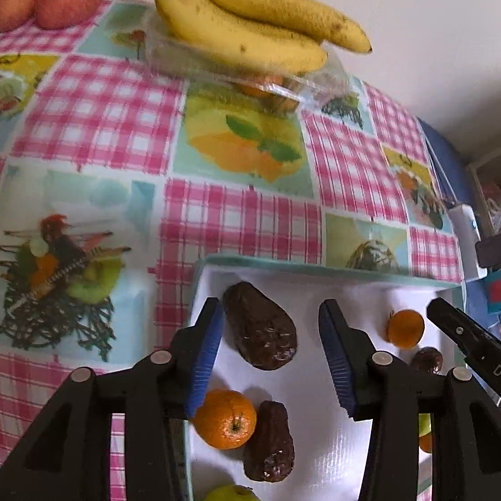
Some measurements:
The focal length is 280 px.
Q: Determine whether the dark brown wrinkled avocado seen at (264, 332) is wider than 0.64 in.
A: Yep
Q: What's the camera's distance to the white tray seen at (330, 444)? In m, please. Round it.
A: 0.16 m from the camera.
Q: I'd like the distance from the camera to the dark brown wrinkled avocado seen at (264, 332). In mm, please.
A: It's about 146 mm away.
